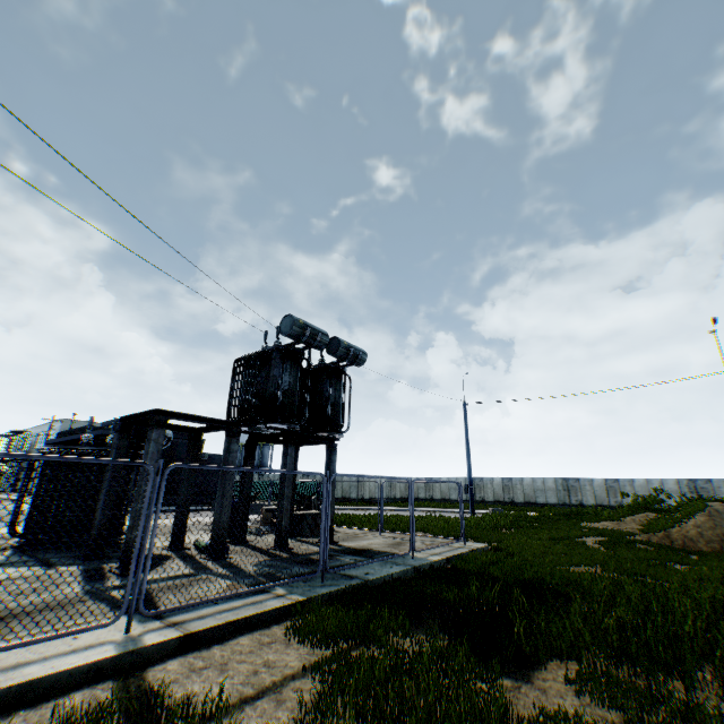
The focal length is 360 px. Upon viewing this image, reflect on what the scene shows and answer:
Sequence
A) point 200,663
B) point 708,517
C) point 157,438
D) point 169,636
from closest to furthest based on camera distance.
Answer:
point 200,663 < point 169,636 < point 157,438 < point 708,517

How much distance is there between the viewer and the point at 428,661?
4.09 metres

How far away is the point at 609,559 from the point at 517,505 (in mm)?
37920

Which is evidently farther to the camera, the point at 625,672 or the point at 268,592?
the point at 268,592

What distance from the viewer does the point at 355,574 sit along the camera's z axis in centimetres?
832

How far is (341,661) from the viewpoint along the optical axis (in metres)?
4.53

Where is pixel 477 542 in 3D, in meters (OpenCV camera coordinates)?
(4.55, 7.09, 14.22)

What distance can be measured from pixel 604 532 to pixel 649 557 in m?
3.51

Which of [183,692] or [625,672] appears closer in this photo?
[183,692]

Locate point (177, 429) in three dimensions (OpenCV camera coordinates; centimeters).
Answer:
(-592, 216, 1159)

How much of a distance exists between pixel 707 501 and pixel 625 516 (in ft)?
10.1

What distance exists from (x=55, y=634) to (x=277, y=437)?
332 inches

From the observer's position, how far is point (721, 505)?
557 inches

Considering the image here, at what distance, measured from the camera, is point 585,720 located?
333 cm

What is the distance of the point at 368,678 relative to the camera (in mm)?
3658

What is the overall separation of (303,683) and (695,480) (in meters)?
46.1

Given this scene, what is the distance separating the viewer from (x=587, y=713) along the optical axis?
3.58 meters

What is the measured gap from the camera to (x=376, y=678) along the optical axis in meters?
3.84

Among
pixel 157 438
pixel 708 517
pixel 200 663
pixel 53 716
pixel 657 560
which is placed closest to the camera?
pixel 53 716

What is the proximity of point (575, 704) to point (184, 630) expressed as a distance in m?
4.74

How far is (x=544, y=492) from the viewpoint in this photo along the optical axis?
42625mm

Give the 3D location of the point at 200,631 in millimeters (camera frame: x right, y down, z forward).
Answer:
(-2214, 3706, 4973)

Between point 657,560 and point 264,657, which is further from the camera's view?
point 657,560
